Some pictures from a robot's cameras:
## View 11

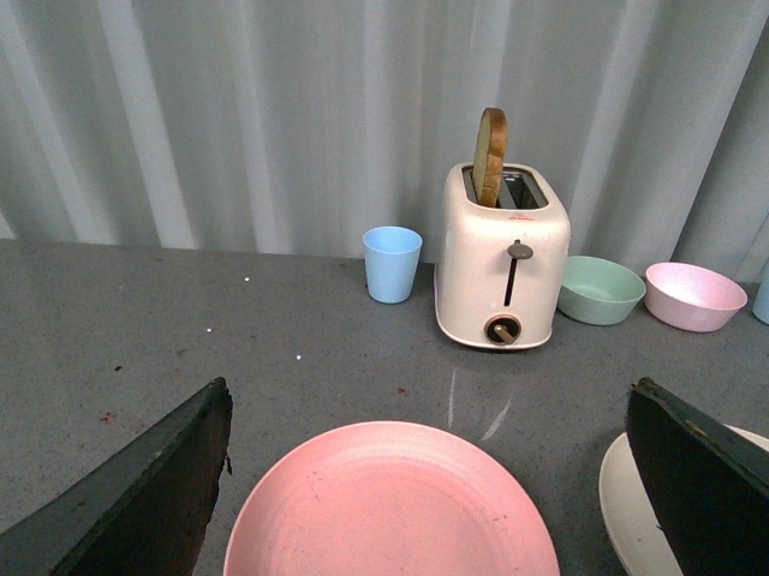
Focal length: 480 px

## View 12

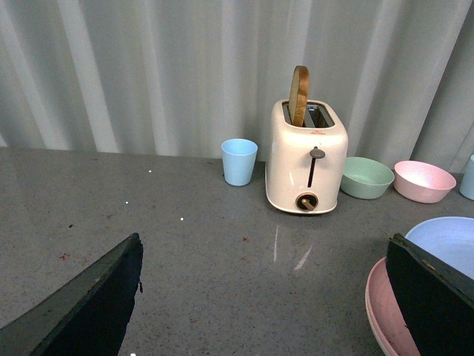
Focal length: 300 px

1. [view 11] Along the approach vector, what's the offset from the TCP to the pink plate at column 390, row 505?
approximately 6.8 inches
